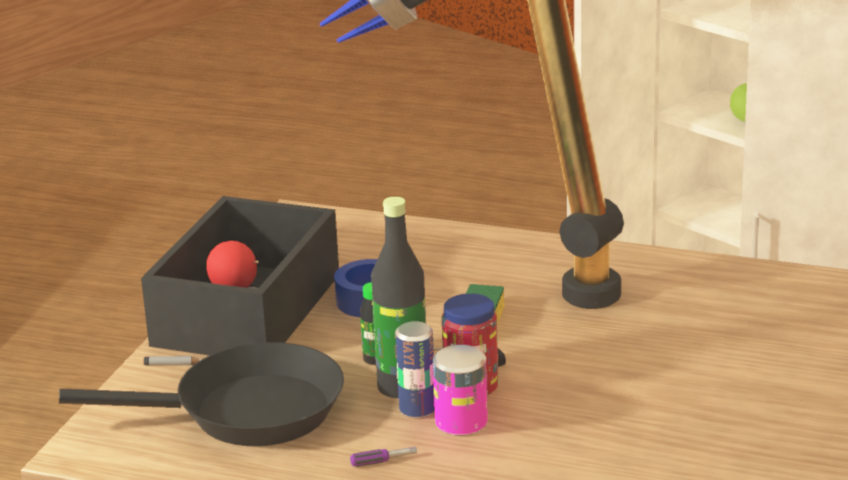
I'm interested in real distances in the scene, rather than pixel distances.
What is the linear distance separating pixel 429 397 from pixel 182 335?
16.99 inches

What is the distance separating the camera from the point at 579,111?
9.423ft

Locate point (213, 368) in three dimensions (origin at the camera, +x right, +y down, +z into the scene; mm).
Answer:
(-311, 190, 2794)

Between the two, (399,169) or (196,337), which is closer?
(196,337)

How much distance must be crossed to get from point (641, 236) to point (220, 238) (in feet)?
3.811

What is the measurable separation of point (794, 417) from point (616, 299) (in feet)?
1.354

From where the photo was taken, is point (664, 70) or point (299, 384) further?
point (664, 70)

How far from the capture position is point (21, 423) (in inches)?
163.85

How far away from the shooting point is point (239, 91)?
5.857 m

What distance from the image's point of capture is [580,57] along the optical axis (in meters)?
3.563

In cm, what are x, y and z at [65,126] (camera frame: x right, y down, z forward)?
(-107.4, -34.0, 565.7)

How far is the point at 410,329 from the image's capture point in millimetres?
2664

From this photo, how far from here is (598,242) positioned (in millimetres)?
2911

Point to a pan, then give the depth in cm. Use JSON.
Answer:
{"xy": [244, 393], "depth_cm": 277.5}

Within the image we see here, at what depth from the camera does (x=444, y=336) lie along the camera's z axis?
271.9cm

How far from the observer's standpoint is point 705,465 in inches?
101.20

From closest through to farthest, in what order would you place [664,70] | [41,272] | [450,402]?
[450,402] < [664,70] < [41,272]

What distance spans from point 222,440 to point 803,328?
0.908 m
